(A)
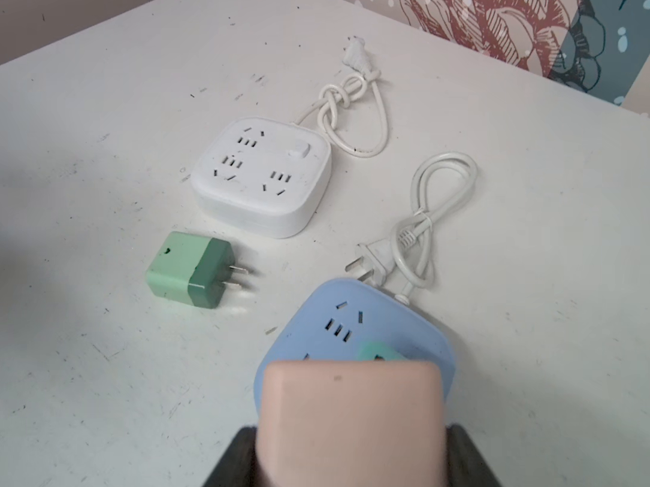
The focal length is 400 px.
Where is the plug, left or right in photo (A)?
left
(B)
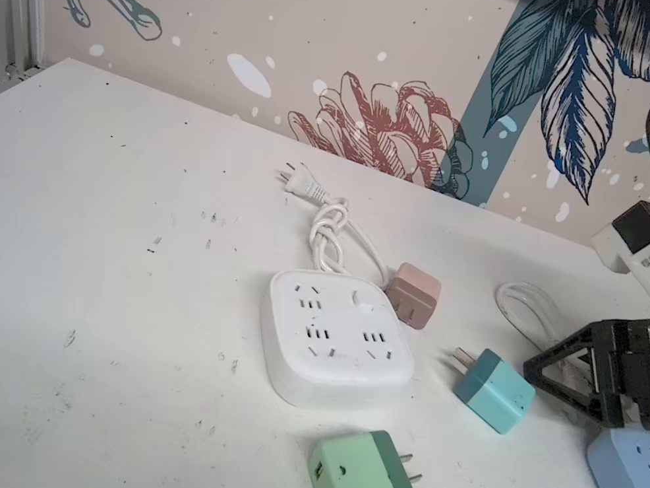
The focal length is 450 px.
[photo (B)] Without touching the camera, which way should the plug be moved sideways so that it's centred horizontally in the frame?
left
